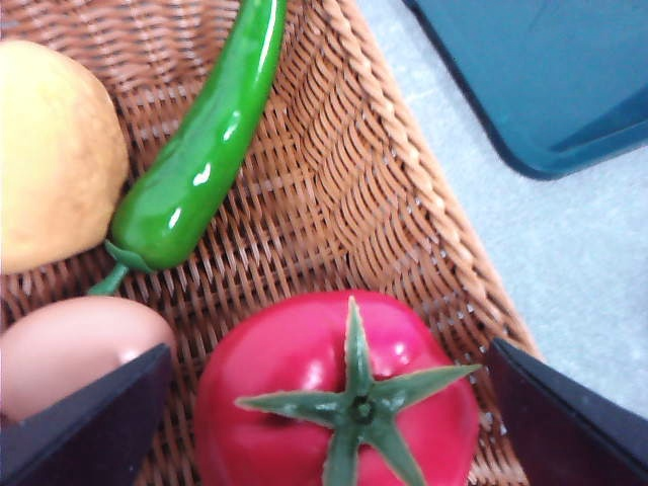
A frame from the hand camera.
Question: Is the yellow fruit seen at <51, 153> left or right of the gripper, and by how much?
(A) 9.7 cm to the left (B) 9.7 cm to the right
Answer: (A)

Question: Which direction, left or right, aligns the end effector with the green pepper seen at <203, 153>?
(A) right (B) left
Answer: (B)

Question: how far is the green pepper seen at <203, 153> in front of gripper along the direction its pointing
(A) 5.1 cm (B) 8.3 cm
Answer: (B)

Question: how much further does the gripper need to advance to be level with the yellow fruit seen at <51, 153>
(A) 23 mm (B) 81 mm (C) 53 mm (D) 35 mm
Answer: (C)

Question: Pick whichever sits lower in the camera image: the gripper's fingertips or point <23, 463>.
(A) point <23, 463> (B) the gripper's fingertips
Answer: (A)

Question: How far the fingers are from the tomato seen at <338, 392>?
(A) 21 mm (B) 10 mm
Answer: (B)

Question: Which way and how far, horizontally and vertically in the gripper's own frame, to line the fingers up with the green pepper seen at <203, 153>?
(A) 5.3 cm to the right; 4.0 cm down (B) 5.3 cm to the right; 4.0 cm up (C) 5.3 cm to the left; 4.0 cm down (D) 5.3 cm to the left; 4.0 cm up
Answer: (D)

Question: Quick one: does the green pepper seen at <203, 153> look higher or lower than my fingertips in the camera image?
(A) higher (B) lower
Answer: (A)

